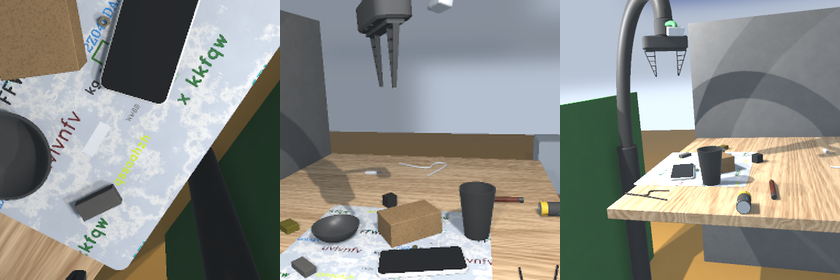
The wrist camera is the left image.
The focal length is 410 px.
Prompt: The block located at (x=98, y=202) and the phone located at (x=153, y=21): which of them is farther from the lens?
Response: block

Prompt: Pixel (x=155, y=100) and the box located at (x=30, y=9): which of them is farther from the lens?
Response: pixel (x=155, y=100)

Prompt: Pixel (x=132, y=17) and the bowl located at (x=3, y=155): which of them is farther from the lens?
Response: bowl located at (x=3, y=155)

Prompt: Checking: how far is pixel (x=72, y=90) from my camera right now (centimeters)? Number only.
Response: 43.5

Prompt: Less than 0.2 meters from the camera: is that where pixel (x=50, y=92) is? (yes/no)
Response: no

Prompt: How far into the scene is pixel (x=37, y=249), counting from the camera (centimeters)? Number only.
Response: 50.7

